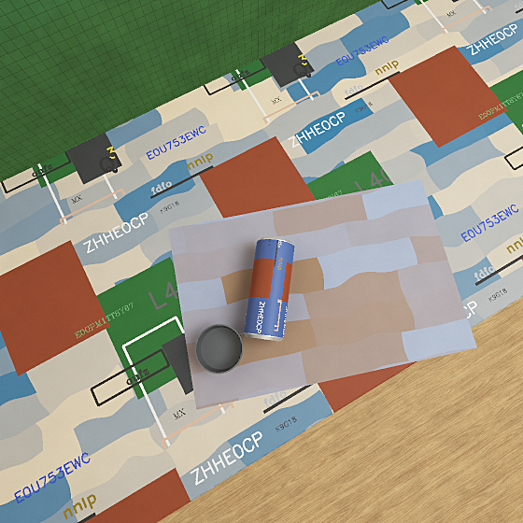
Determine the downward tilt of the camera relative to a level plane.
~77°
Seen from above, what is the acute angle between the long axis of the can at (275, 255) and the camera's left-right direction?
~82°
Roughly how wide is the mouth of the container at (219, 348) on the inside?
~2.4 in
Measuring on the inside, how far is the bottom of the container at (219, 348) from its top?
~0.9 in
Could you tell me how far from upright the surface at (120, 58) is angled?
~0°
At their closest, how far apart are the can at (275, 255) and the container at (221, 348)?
~0.2 in
